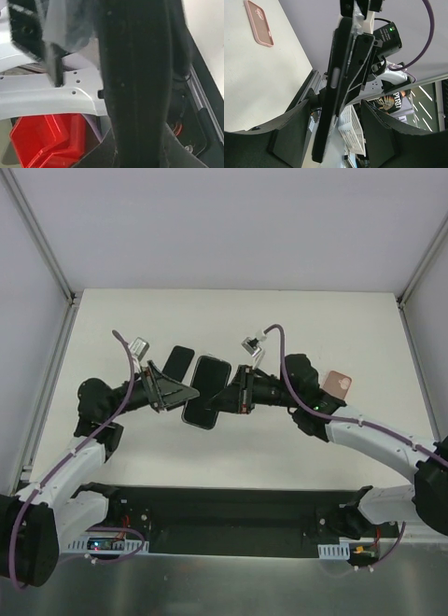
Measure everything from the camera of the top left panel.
Operator: Which is closer to the camera if you compare pixel (139, 101) and pixel (2, 155)?
[A] pixel (2, 155) [B] pixel (139, 101)
Robot: B
Operator: 5 inches — is the phone at (131, 36) closer than that to the camera?
[A] Yes [B] No
Robot: A
Operator: Which has more distance from the camera: pixel (123, 152) or pixel (34, 155)?
[A] pixel (34, 155) [B] pixel (123, 152)
Robot: A
